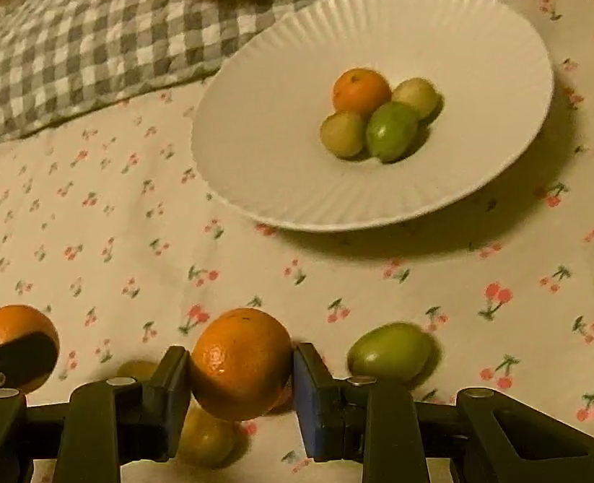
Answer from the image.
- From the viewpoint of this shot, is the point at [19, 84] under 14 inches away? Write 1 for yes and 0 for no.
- 0
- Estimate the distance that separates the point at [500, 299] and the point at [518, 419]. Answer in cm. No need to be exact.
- ~16 centimeters
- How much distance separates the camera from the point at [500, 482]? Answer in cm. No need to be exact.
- ~6 centimeters
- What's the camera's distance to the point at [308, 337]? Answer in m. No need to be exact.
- ~0.26 meters
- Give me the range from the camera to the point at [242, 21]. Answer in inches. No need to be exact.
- ~16 inches
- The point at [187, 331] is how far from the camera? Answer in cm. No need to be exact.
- ~28 centimeters
